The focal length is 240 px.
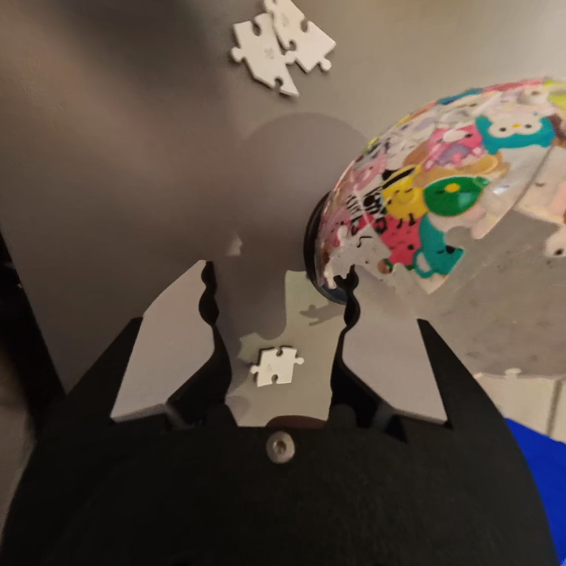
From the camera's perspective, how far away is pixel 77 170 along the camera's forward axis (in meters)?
0.111

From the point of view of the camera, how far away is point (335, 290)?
0.553 feet

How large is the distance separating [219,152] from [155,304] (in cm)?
9.2

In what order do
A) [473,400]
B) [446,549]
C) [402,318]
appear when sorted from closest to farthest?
[446,549], [473,400], [402,318]

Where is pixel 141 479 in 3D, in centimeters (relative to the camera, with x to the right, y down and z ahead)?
(-2.6, 3.7, 4.4)

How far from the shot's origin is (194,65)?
0.396ft

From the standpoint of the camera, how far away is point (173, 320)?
8.5 cm

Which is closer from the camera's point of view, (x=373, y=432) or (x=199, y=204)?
(x=373, y=432)

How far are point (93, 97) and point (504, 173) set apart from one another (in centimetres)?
16.1

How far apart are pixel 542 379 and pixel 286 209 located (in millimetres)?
481

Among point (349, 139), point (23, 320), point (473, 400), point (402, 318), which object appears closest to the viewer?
point (473, 400)

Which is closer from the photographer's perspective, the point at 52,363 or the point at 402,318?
the point at 402,318

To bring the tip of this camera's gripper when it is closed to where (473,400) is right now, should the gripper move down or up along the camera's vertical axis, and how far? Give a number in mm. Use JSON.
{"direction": "down", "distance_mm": 41}

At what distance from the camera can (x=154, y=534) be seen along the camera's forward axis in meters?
0.038

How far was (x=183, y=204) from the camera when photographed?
131 mm

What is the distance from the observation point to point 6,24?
0.310 ft

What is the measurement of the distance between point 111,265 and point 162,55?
0.106 metres

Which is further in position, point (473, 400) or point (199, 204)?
point (199, 204)

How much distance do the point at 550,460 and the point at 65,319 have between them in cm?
47.5

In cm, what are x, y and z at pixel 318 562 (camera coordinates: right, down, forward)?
(0.5, 4.3, 3.6)

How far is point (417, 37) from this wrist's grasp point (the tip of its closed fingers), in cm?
18.9

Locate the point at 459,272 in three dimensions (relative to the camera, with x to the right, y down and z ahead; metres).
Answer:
(0.055, -0.003, 0.074)

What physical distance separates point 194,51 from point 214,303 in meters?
0.127

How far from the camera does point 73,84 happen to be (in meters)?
0.105

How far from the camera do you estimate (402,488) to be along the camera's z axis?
4.4 cm

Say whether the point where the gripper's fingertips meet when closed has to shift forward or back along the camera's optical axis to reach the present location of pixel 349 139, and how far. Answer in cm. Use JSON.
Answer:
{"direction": "forward", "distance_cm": 1.9}

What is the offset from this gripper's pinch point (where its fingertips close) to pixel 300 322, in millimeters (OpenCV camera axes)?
(13, 39, 32)
